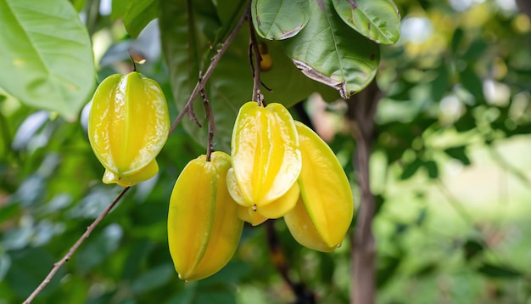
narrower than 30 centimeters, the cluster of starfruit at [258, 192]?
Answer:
yes
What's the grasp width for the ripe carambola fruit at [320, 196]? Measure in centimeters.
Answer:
5.3 centimeters
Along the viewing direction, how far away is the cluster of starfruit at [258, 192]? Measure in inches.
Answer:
24.3 inches
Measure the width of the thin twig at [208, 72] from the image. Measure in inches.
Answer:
0.2 inches
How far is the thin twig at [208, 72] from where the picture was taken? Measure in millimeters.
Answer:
656 millimeters
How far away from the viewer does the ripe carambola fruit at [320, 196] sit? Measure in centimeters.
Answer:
64.9 centimeters
